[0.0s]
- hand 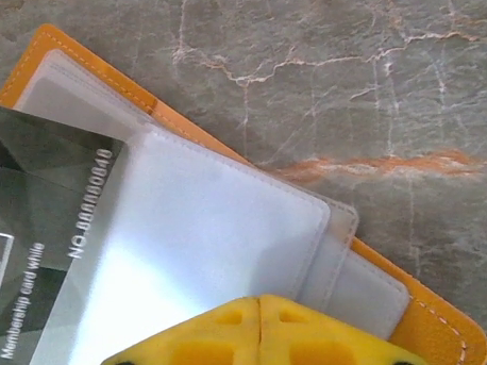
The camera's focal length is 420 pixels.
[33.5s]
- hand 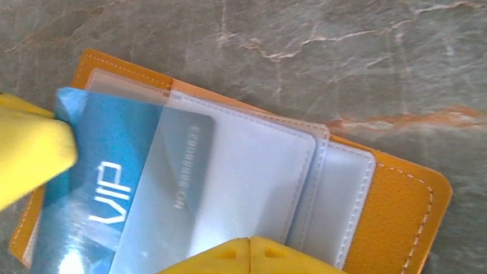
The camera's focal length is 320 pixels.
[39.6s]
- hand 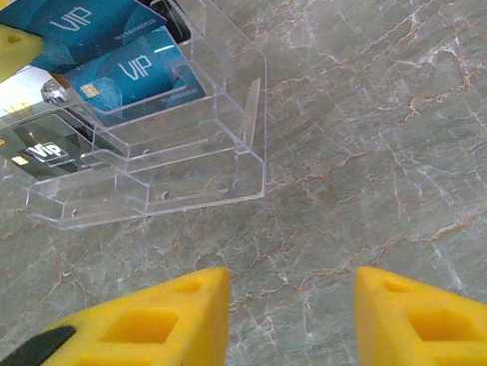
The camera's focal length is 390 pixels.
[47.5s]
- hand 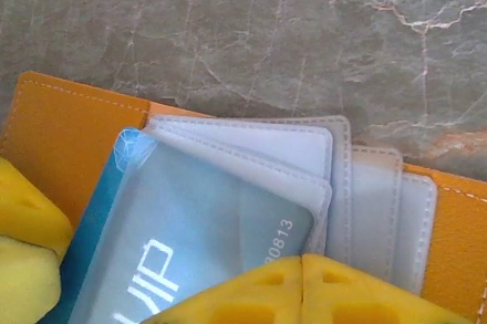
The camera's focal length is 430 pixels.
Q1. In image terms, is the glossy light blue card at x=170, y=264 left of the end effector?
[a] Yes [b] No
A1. [a]

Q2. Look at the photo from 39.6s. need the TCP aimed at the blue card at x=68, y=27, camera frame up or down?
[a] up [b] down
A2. [a]

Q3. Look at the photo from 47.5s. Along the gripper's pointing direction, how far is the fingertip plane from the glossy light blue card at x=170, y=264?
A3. 0.2 in

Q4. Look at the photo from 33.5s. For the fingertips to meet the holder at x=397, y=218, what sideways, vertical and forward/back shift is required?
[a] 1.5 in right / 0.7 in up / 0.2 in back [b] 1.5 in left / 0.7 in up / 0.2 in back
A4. [a]

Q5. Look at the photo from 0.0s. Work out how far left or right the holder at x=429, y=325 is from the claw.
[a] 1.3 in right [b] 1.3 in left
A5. [a]

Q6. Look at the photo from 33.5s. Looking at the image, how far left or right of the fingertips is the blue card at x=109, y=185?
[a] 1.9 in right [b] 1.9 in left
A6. [b]

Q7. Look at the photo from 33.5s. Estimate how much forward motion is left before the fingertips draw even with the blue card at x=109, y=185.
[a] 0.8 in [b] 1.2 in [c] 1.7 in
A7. [a]

